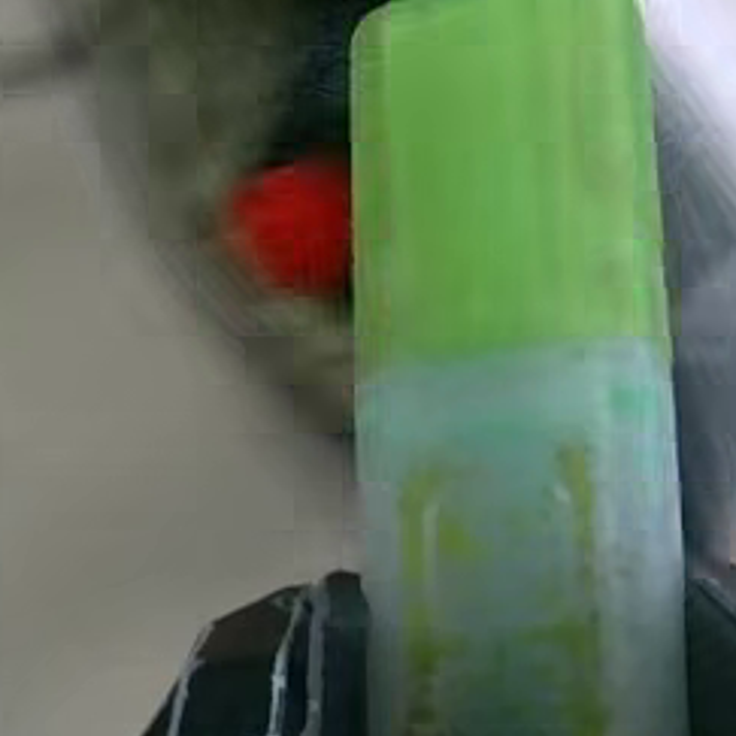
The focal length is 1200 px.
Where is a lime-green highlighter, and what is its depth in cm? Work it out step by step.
Position in the image: (516, 389)
Edges: (370, 595), (681, 579)
Apparent size = √((681 − 370)² + (595 − 579)²) = 311 px
Physical size ≈ 2.3 cm
Distance from the camera = focal length × physical size ÷ apparent size = 1200 × 2.3 ÷ 311 = 8.9 cm
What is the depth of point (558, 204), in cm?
9.1
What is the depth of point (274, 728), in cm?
7.2
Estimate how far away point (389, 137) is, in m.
0.097
